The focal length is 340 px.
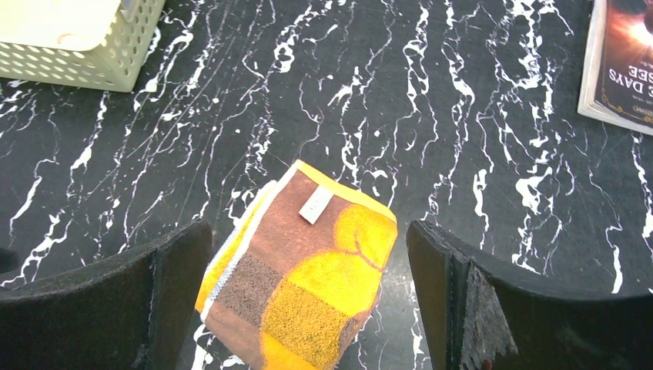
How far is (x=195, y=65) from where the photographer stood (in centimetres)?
39.8

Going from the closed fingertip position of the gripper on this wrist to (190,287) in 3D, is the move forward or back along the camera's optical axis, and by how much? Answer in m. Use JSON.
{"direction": "back", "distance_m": 0.026}

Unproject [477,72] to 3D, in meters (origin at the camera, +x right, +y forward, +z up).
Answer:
(0.181, 0.399, 0.139)

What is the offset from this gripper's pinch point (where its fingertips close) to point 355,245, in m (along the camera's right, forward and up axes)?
(0.034, 0.153, -0.034)

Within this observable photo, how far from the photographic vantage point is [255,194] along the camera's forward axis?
0.35 metres

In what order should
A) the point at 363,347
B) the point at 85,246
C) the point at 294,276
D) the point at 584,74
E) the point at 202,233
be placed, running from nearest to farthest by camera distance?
1. the point at 202,233
2. the point at 294,276
3. the point at 363,347
4. the point at 85,246
5. the point at 584,74

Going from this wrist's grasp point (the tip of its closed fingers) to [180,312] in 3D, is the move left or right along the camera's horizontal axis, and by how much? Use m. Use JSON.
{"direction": "left", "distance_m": 0.042}

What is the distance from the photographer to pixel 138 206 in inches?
13.53

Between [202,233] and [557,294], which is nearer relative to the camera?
[557,294]

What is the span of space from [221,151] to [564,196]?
37.1 centimetres

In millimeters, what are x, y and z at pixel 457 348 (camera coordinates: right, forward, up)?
(38, 97, -46)

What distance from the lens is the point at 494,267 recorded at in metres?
0.09

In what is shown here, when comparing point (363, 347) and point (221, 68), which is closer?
point (363, 347)

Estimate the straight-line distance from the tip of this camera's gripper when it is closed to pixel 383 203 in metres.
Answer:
0.21

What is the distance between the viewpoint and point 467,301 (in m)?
0.09

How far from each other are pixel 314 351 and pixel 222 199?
17.5 centimetres

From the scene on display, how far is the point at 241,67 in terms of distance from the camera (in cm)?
39.7

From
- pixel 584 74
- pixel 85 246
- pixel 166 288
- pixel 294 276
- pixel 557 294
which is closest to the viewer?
pixel 557 294

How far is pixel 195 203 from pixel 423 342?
262 millimetres

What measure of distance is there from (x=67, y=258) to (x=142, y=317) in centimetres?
31.5

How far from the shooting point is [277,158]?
362 millimetres

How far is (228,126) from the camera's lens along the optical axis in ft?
1.23

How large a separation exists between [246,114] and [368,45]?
0.564 ft

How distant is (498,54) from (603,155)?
0.543 ft

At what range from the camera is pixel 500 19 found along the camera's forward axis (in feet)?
1.40

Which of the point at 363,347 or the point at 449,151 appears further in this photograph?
the point at 449,151

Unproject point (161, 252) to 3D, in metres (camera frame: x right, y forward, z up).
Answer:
(-0.051, 0.101, -0.020)
